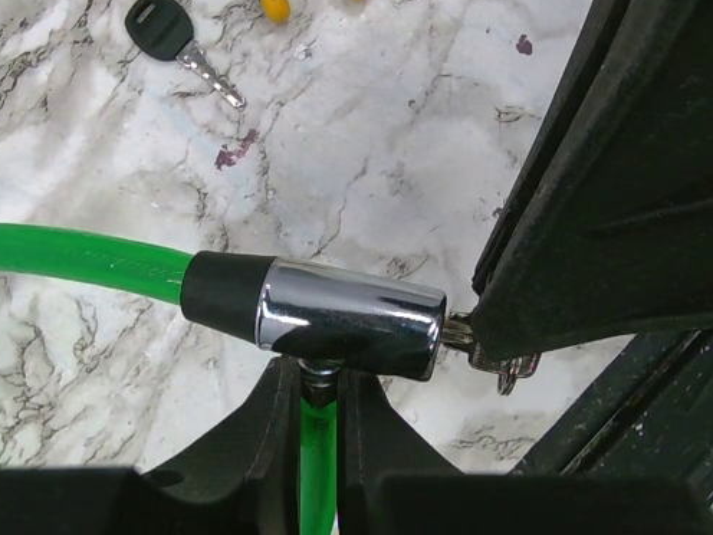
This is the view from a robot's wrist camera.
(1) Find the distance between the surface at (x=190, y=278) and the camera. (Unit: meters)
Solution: 0.126 metres
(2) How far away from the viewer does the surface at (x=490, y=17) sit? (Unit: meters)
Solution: 0.272 metres
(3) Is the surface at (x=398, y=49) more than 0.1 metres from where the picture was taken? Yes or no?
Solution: Yes
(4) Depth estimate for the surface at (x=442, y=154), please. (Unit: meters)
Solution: 0.274 metres
